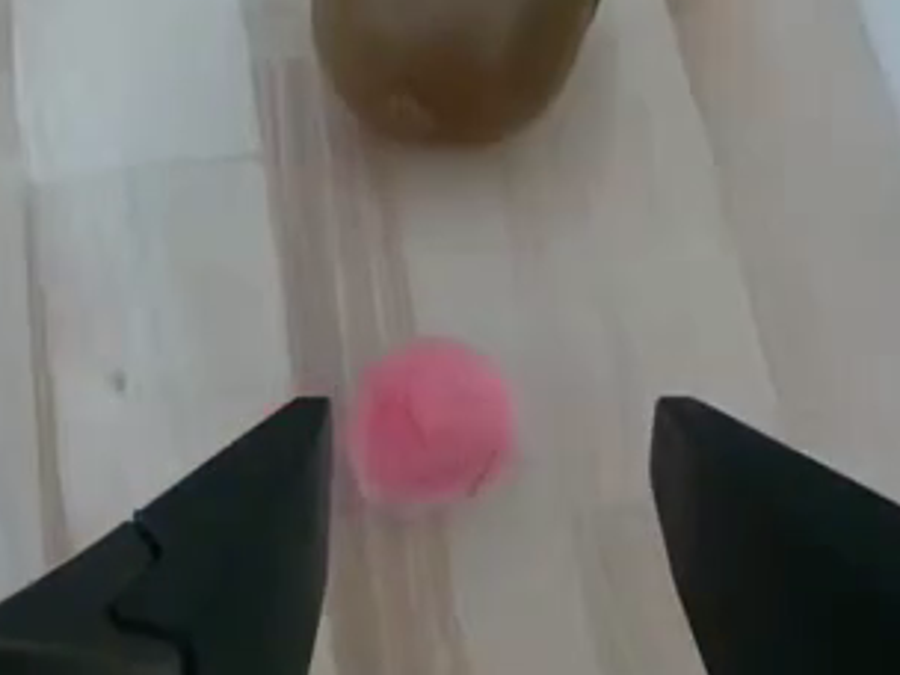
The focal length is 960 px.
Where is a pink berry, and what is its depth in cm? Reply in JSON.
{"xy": [430, 421], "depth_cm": 15.5}
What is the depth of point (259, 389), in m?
0.180
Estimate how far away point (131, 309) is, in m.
0.182
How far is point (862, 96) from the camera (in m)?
0.214
